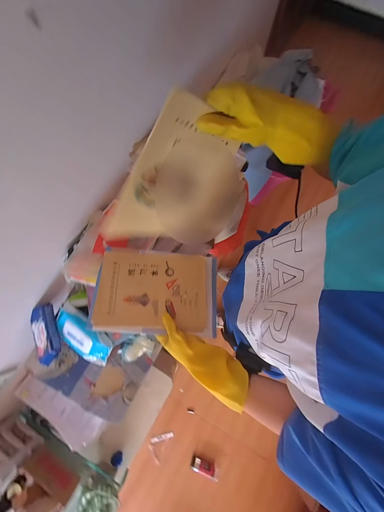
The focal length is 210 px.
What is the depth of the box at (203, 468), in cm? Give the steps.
Edge pixels: (190, 461), (216, 472)
Real span ≈ 15.0 cm
Apparent span = sqrt((216 - 190)^2 + (472 - 461)^2) = 28 px
Distance = focal length * real span / apparent span = 210 * 15.0 / 28 = 112.5 cm
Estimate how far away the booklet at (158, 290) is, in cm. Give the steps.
Edge pixels: (93, 293), (216, 300)
Real span ≈ 30.3 cm
Apparent span = sqrt((216 - 93)^2 + (300 - 293)^2) = 123 px
Distance = focal length * real span / apparent span = 210 * 30.3 / 123 = 51.7 cm
